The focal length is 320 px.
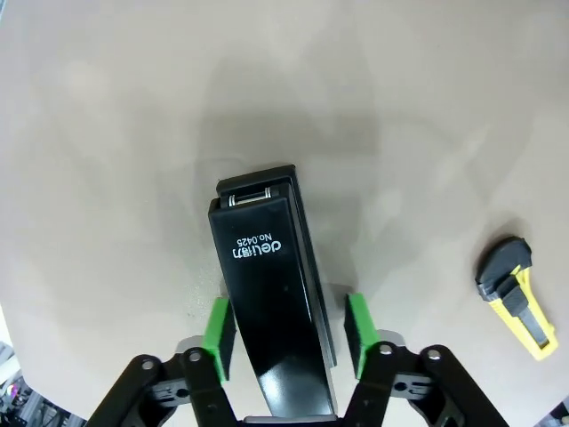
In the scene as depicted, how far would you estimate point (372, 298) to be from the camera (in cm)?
15.8

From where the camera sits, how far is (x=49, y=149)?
0.12 metres

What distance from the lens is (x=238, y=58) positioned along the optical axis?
112 millimetres

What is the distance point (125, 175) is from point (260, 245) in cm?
7.4

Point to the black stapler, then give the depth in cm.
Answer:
[268, 266], 10.8 cm

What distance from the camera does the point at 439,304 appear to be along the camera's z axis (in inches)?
6.32

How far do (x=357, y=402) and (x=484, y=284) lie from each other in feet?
0.35

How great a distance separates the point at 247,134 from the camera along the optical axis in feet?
0.41

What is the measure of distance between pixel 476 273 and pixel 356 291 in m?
0.07

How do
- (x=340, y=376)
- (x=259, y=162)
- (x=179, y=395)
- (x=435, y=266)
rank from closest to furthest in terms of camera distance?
(x=179, y=395)
(x=259, y=162)
(x=435, y=266)
(x=340, y=376)

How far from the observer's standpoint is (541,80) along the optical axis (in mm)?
108

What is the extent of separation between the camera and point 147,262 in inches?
5.92

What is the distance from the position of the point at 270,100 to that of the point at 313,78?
19 millimetres

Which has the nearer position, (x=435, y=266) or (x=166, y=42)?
(x=166, y=42)

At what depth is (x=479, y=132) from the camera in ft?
0.40

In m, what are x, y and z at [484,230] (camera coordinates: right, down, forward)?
(0.101, 0.005, 0.141)

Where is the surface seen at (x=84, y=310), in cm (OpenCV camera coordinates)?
(-12.2, 5.5, 16.6)

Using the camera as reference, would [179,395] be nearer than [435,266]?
Yes
